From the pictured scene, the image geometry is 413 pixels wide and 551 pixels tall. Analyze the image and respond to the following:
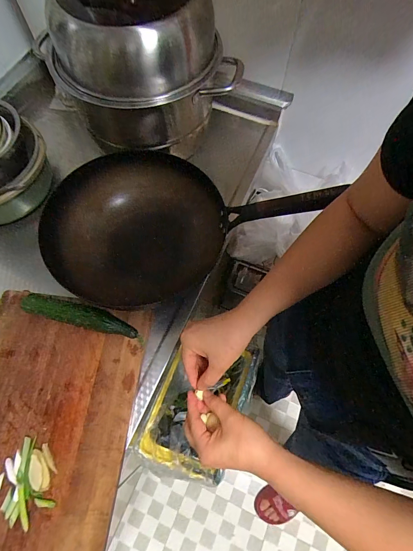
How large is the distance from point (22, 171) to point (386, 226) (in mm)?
609

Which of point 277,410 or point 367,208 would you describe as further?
point 277,410

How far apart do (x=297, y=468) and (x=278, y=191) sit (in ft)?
2.196

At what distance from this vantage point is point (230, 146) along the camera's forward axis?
792mm

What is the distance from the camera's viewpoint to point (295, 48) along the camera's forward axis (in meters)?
0.576

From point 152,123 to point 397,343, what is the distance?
1.577 feet

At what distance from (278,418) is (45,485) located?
0.943 meters

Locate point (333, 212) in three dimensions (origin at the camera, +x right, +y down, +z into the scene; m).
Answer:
(0.162, -0.080, 0.379)

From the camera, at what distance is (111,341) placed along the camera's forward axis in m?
0.482

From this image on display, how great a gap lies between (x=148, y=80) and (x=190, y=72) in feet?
0.290

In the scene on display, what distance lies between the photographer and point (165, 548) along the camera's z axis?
38.99 inches

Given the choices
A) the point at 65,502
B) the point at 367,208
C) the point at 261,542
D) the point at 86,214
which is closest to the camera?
the point at 367,208

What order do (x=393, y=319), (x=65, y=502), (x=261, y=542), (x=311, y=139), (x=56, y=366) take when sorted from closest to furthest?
(x=393, y=319), (x=65, y=502), (x=56, y=366), (x=311, y=139), (x=261, y=542)

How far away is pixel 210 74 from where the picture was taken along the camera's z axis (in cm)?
51.3

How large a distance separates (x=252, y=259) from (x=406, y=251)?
578mm

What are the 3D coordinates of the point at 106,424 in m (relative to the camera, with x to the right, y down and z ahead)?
(-0.146, 0.218, 0.436)

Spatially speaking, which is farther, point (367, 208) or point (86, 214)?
point (86, 214)

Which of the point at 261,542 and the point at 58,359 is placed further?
the point at 261,542

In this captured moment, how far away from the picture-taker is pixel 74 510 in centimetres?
39.6

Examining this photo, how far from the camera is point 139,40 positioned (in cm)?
42.6

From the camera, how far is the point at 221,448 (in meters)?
0.353

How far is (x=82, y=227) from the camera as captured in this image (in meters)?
0.559

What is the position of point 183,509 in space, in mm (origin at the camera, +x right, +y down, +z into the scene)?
(-80, 819, 1041)
